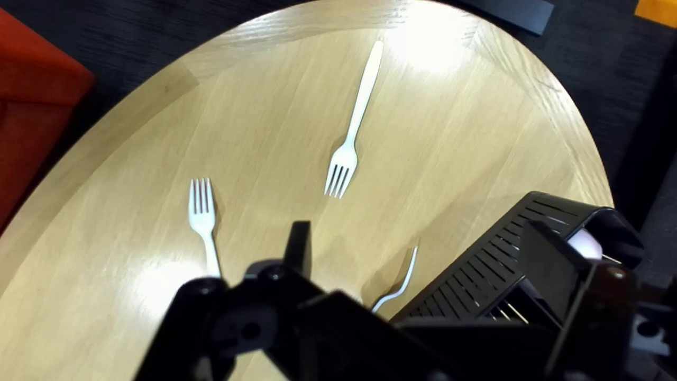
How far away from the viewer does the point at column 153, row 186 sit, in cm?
approximately 38.5 cm
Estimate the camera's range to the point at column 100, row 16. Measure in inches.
approximately 32.5 in
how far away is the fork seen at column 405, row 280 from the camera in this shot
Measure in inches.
approximately 16.4 in
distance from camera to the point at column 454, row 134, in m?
approximately 0.399 m
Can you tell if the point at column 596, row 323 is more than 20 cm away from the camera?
nope
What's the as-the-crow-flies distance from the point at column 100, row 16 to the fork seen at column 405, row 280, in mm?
approximately 850 mm
